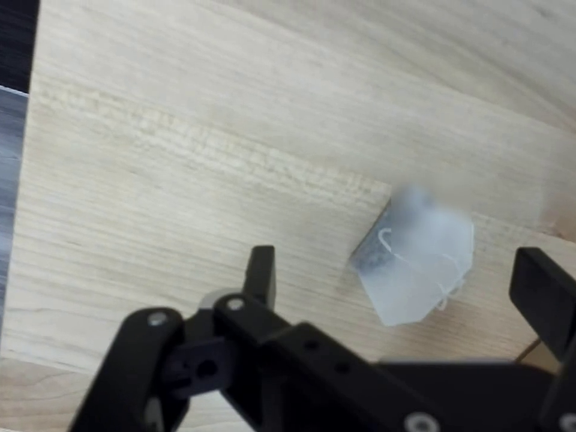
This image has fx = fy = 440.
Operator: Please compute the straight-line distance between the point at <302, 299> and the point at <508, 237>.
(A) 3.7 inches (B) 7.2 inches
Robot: A
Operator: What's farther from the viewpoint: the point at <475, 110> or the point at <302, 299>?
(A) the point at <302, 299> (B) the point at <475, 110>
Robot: A
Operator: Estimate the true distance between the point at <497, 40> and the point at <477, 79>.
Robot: 0.6 inches.
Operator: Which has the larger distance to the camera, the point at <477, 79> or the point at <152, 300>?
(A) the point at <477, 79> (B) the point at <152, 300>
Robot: B
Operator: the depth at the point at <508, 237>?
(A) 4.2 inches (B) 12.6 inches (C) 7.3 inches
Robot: C
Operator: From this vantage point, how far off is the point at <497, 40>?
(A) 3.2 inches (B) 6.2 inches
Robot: B
